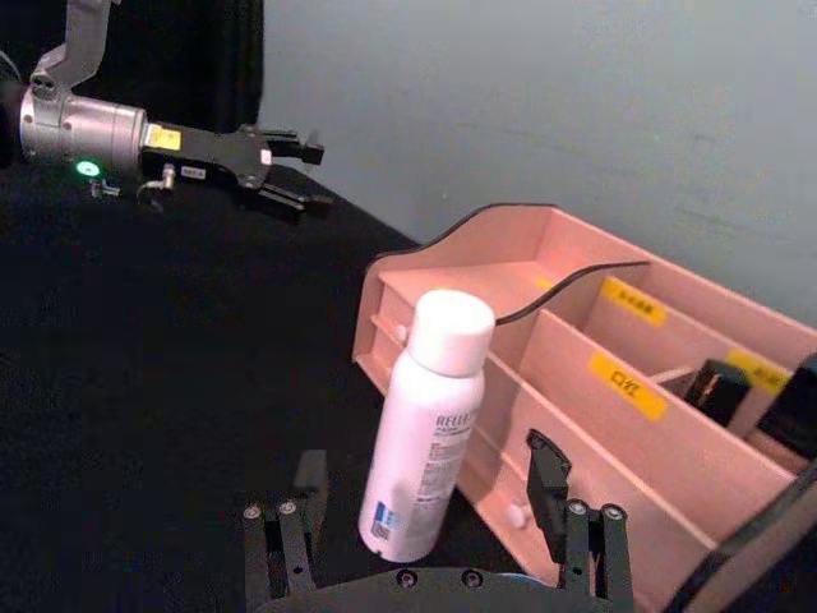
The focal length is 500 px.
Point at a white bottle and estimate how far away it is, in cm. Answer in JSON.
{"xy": [429, 422], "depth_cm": 22.1}
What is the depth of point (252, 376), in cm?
37.9
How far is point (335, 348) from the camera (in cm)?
43.5
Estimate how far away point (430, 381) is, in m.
0.217
